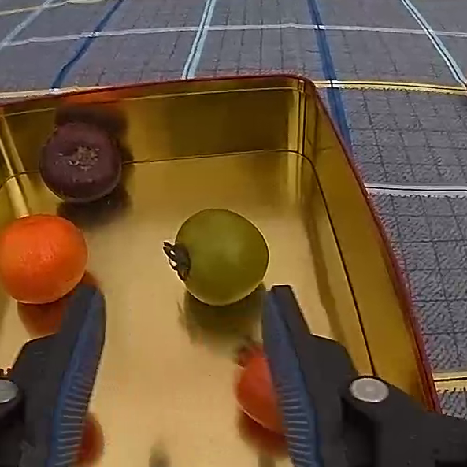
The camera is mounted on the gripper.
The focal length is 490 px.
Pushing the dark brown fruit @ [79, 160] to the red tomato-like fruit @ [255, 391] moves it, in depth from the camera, closer
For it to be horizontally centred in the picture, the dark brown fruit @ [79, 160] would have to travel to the right.
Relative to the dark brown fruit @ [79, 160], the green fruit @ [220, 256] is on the right in the image.
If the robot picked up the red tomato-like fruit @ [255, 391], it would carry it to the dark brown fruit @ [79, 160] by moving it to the left in the frame.
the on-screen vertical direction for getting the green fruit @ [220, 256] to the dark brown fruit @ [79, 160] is up
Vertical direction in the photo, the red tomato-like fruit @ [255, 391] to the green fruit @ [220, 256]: up.
